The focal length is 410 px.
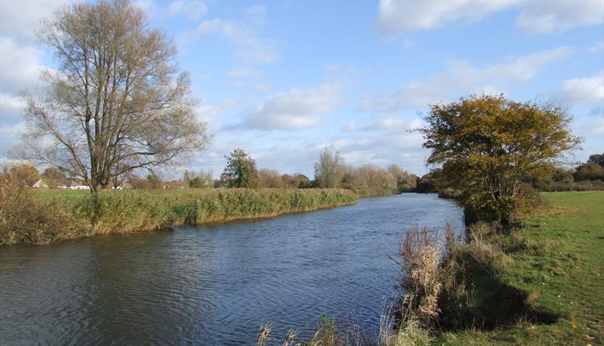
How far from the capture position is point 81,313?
9508mm

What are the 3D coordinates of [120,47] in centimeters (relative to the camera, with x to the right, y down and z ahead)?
(-1079, -749, 2414)

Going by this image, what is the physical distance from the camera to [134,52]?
2441 cm

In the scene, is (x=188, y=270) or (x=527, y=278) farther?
(x=188, y=270)

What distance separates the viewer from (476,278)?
9312 millimetres

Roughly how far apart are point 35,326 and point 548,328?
31.7ft

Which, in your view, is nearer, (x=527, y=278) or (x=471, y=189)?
(x=527, y=278)

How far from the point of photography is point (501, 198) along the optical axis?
55.8ft

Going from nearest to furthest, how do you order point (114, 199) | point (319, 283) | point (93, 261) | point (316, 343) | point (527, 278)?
point (316, 343)
point (527, 278)
point (319, 283)
point (93, 261)
point (114, 199)

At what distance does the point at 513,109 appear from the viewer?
1623 centimetres

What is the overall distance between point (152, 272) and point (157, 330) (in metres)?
5.64

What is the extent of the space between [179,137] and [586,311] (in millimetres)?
23877

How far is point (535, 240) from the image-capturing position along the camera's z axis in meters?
11.5

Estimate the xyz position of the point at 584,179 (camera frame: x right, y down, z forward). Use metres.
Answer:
(35.68, 0.87, 51.34)

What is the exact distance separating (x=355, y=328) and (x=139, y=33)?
23.3m

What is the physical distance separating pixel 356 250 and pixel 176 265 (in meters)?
7.46

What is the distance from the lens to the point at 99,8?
23844 mm

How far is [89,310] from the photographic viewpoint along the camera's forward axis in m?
9.75

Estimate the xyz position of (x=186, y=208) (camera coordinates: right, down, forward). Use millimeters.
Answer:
(-8558, 2594, 30078)

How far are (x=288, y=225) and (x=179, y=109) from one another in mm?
10979

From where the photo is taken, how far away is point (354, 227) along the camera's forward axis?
89.4 ft

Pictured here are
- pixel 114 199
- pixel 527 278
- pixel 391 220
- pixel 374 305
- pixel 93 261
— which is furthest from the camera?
pixel 391 220

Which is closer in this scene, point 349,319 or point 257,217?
point 349,319
